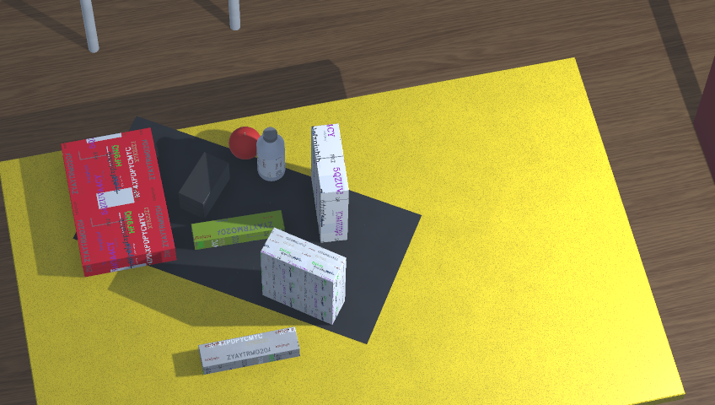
Q1. How far do you reckon the box at (x=303, y=276) is from the point at (x=163, y=194)? Tell me briefly.
A1. About 0.39 m apart.

Q2. How far from the bottle at (x=271, y=155) is the point at (x=87, y=183)? Tell me briefly.
A2. ~0.38 m

Q3. which is nearer, the point at (x=126, y=121) or the box at (x=303, y=276)
Answer in a sentence.
A3. Pretty sure it's the box at (x=303, y=276).

